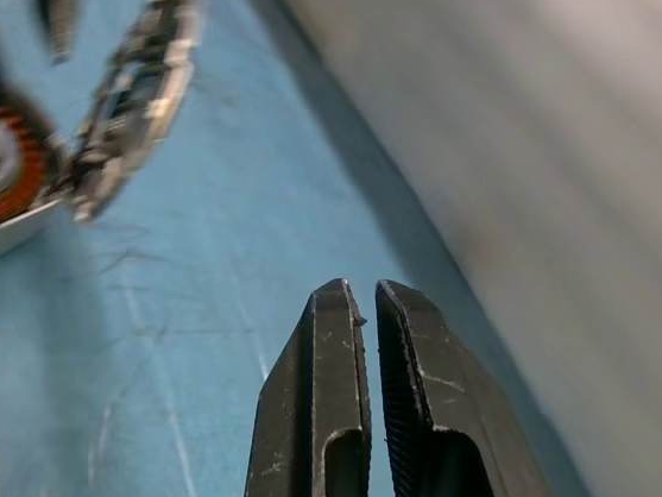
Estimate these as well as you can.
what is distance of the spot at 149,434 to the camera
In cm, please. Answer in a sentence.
In camera coordinates, the spot at 149,434 has a depth of 18.6 centimetres.
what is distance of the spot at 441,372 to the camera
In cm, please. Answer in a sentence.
In camera coordinates, the spot at 441,372 has a depth of 7.0 centimetres.
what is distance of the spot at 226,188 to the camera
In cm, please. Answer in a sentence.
In camera coordinates, the spot at 226,188 has a depth of 35.1 centimetres.
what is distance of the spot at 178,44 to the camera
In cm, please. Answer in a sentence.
In camera coordinates, the spot at 178,44 has a depth of 14.2 centimetres.
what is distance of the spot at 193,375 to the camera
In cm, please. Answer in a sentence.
In camera coordinates, the spot at 193,375 has a depth of 22.1 centimetres.
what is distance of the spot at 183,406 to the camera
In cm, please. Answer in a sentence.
In camera coordinates, the spot at 183,406 has a depth of 20.6 centimetres.
